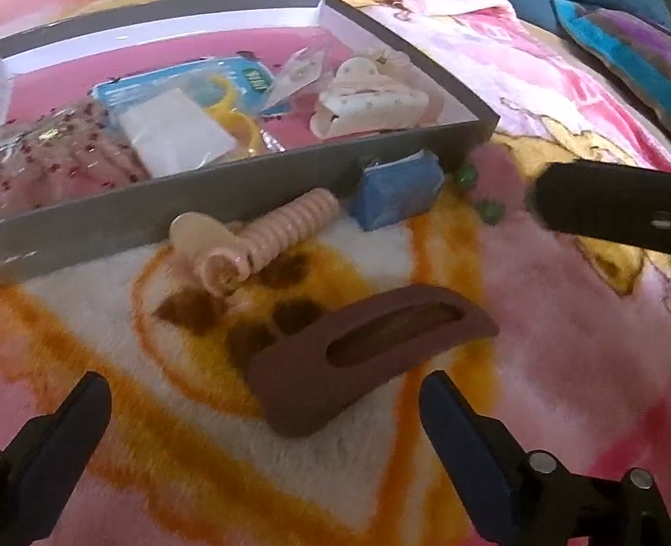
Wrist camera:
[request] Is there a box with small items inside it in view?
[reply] Yes, there is.
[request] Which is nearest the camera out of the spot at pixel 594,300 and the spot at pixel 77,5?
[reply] spot at pixel 594,300
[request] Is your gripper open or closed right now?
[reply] My gripper is open.
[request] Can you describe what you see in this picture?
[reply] A brown hair clip, a peach spiral-shaped item and a small blue object lie on a colourful patterned blanket beside an open box of assorted small items, with my gripper's jaws in the foreground.
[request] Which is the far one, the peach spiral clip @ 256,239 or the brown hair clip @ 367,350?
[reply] peach spiral clip
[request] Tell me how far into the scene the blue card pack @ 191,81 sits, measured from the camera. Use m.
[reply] 0.212
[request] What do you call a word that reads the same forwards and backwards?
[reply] A palindrome.
